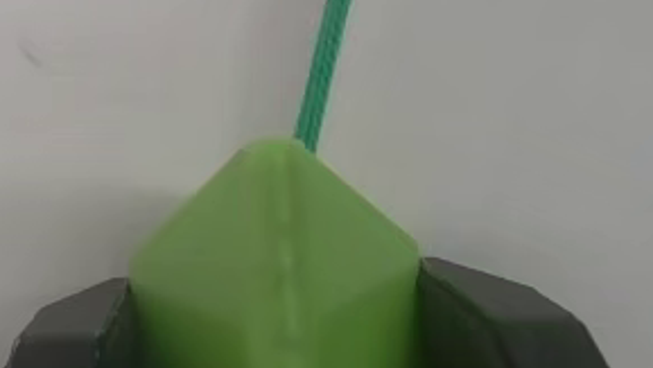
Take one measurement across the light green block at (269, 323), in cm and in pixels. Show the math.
Physical size ≈ 2.7 cm
Edge pixels: (141, 329), (414, 318)
Size in the image = √((414 − 141)² + (329 − 318)²) = 273 px
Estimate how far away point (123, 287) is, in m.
0.092
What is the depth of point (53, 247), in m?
0.106
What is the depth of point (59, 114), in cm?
10.8
